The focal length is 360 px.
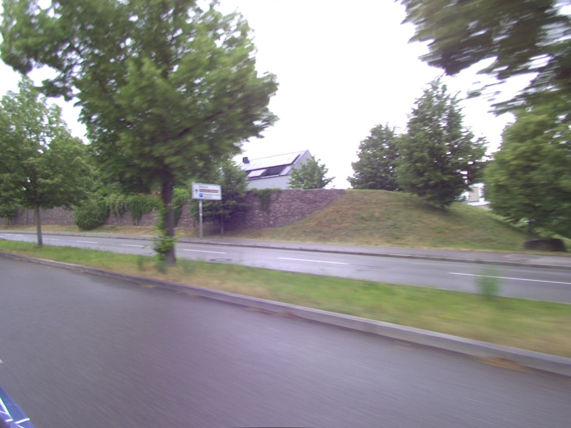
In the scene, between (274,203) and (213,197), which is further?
(274,203)

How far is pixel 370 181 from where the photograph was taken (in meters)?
31.2

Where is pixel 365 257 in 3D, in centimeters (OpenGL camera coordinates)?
(318, -167, -1422)

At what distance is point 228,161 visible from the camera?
367 inches

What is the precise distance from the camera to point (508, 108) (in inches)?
196

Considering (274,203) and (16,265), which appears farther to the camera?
(274,203)

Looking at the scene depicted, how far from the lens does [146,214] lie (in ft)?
118

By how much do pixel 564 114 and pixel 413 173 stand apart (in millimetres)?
10307

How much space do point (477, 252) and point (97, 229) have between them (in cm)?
3769

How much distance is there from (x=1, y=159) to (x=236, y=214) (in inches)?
597

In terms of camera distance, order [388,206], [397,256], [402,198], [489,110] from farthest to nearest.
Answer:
[402,198] > [388,206] > [397,256] > [489,110]

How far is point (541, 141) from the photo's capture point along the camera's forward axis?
1410 cm

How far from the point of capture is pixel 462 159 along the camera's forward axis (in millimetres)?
22146

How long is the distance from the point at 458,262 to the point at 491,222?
52.9 feet

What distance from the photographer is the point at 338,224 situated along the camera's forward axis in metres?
22.4

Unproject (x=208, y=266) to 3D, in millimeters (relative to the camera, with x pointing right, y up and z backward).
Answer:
(-2189, -1445, -10087)

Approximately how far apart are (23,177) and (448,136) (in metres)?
22.9

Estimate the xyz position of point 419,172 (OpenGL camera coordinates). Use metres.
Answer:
(8.58, 2.62, -23.03)

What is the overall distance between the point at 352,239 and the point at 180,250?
12752 millimetres

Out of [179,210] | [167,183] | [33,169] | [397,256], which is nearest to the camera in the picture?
[167,183]

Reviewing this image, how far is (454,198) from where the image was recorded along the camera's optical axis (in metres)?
24.0

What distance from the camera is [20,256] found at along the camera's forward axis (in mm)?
13287

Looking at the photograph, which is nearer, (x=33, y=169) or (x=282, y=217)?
(x=33, y=169)
